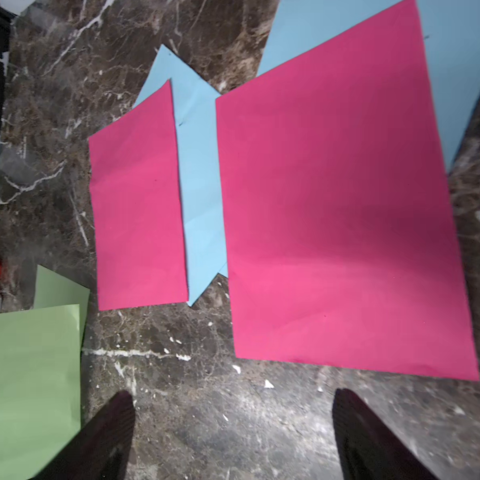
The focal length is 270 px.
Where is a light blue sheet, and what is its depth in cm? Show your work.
Position in the image: (195, 95)
Edge pixels: (162, 45), (221, 266)
Size in pixels = √((221 − 162)² + (266 − 45)²) = 229 px
Actual size ≈ 23.0 cm
Distance from the camera = focal length × actual size / size in pixels = 270 × 23.0 / 229 = 27.1 cm
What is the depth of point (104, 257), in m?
0.324
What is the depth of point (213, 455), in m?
0.226
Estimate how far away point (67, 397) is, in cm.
31.2
